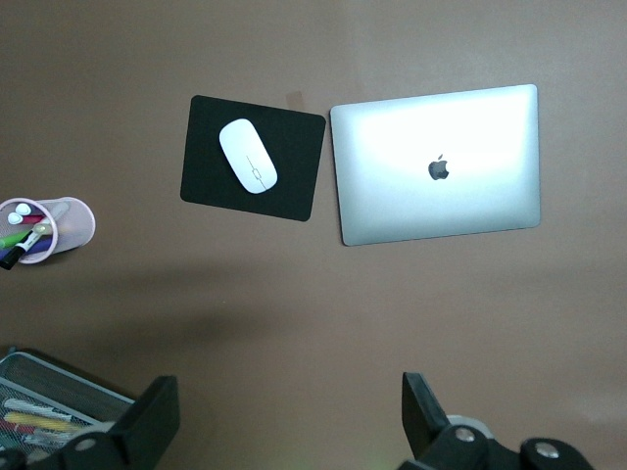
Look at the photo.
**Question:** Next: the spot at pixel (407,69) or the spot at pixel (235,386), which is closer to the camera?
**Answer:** the spot at pixel (407,69)

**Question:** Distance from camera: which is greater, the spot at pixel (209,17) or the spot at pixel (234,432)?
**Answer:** the spot at pixel (234,432)

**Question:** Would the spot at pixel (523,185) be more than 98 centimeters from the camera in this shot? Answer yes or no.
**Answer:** no

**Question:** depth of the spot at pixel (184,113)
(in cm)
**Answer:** ~57.5 centimeters

